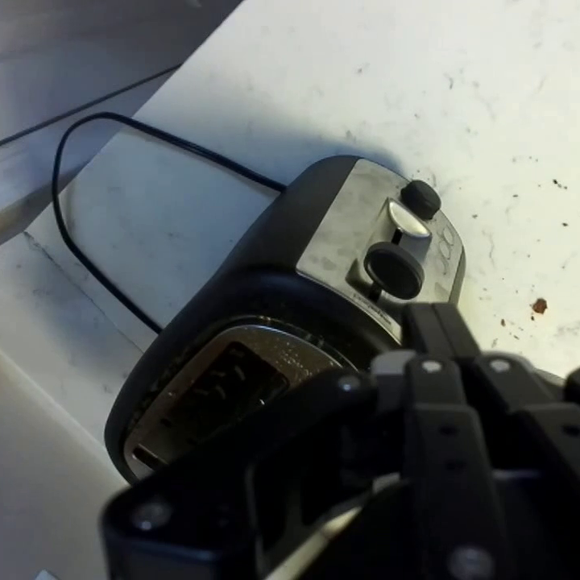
Question: How wide is the round black knob at (391, 264), for grasping purposes?
Options: 1.8 in | 3.4 in | 1.0 in | 6.4 in
Answer: 1.0 in

Question: What would the round black knob at (391, 264) measure tip to tip?
Options: 0.8 in | 1.4 in | 2.5 in | 4.5 in
Answer: 1.4 in

